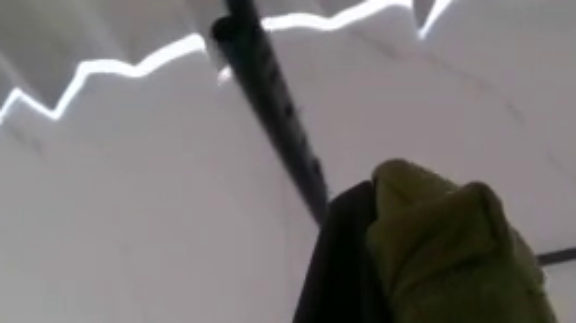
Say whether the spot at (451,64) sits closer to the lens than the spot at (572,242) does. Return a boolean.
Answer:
False
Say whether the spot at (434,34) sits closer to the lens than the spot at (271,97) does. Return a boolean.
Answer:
False
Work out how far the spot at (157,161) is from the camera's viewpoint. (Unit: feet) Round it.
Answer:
5 ft
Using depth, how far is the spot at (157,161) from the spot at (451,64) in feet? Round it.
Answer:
2 ft
